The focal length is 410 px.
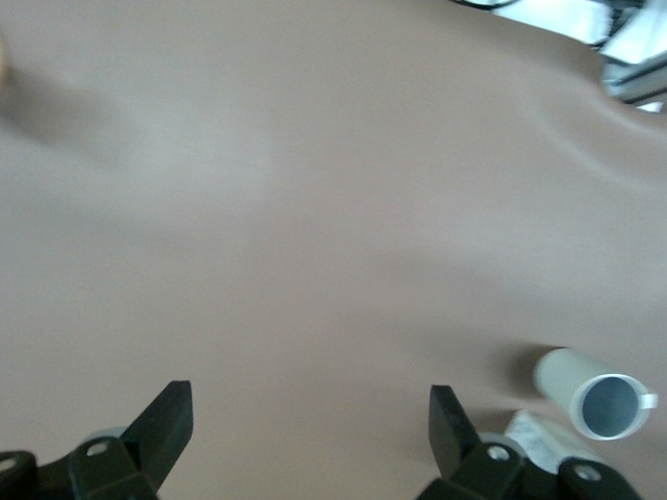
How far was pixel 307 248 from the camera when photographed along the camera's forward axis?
52.8 centimetres

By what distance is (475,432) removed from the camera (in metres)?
0.118

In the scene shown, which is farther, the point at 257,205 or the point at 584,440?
the point at 584,440

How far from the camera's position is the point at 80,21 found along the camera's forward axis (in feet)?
1.606

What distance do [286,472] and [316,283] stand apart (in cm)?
27.3

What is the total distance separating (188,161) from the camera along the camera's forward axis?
512 mm

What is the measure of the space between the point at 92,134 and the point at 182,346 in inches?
11.60

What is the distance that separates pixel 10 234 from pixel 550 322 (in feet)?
2.375

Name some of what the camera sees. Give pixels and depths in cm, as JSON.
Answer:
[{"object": "cup", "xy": [598, 393], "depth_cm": 52.4}]

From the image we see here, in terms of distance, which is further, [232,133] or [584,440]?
[584,440]

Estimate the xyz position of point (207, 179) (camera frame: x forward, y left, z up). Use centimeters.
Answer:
(51.5, 16.5, 9.6)

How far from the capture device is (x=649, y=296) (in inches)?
21.57

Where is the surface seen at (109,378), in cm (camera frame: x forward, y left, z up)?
(54.2, 30.7, -16.8)

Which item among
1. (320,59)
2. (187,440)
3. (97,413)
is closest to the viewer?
(187,440)

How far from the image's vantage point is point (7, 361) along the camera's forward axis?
1.760 ft

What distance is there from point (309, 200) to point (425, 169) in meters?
0.156

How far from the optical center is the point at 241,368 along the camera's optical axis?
54.5 cm

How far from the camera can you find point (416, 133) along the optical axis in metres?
0.514
